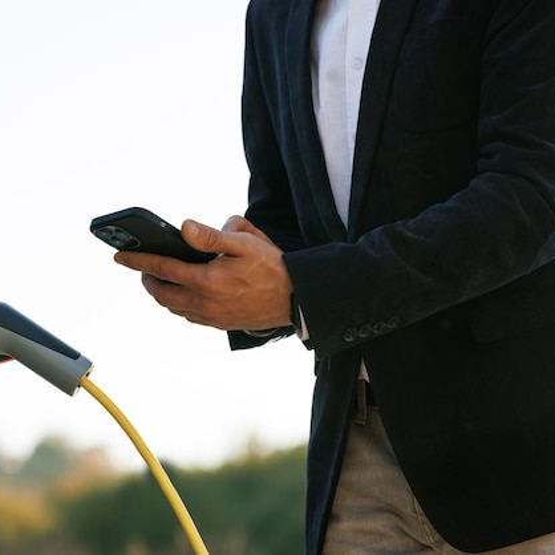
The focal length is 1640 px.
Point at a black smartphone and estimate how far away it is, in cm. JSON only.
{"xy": [145, 235], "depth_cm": 172.4}
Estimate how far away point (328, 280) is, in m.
1.749
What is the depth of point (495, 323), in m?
1.823
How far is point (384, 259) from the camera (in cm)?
174.6
